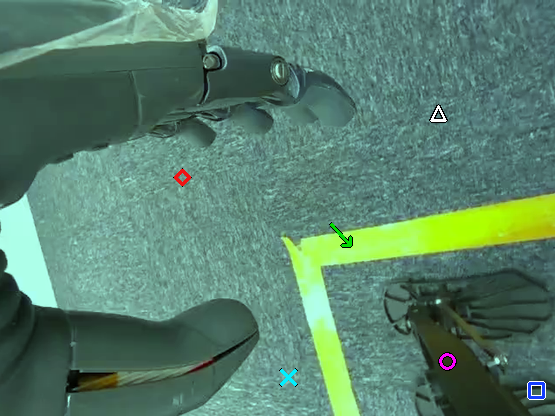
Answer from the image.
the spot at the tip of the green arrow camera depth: 719 millimeters
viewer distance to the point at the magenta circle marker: 415 millimeters
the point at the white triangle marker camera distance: 593 millimeters
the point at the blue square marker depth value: 577 millimeters
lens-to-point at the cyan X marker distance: 873 millimeters
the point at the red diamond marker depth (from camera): 938 millimeters
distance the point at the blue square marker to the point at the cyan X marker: 486 millimeters
